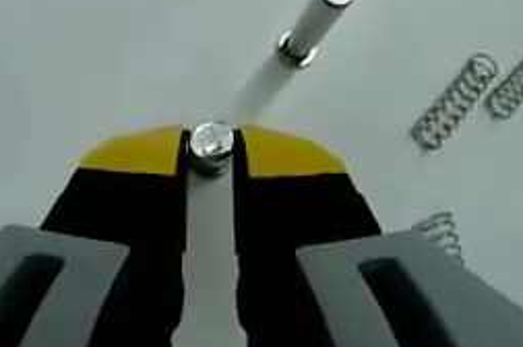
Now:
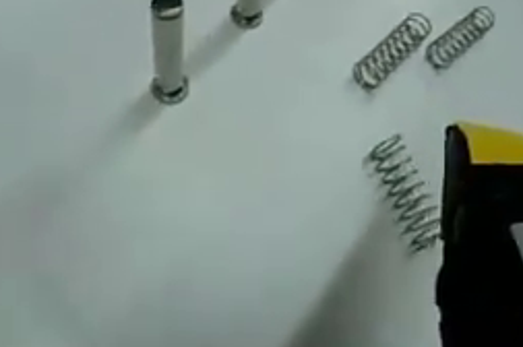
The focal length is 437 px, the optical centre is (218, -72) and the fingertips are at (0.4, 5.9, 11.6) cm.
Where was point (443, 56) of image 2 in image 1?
[504, 106]
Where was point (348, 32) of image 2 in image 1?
[409, 74]
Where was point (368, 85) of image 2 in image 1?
[430, 146]
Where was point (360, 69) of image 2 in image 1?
[423, 125]
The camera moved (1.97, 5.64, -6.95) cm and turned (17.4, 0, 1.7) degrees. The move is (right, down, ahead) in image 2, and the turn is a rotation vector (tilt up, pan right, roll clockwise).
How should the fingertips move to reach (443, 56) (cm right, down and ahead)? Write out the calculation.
Match in image 1: (504, 106)
Lens distortion: too large to triangulate
Depth by eye ≈ 19.3 cm
Right of the camera ≈ 11.4 cm
Down from the camera ≈ 6.5 cm
Offset = (right, down, depth) - fingertips = (11.4, 6.5, 19.3) - (0.4, 5.9, 11.6) = (11.0, 0.6, 7.7) cm
Between the fingers? no
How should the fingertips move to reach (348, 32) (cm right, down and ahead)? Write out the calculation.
Match in image 1: (409, 74)
Lens distortion: large, but it mostly cancels out here
With the camera's turn undone = (409, 74) rotated by (-17.4, 0, -1.7) degrees = (448, 237)
Disparity in y = 237 - 32 = 205 px
Pixels from centre = 237 - (-72) = 309 px
Depth = (focal length × move down - pixels from centre × move ahead) / disparity = (437 × 5.64 - 309 × (-6.95)) / 205 = (2464.68 - (-2147.55)) / 205 = 4612.23 / 205 = 22.5 cm
Right of the camera ≈ 7.1 cm
Down from the camera ≈ 5.6 cm
Offset = (right, down, depth) - fingertips = (7.1, 5.6, 22.5) - (0.4, 5.9, 11.6) = (6.7, -0.3, 10.9) cm
Between the fingers? no
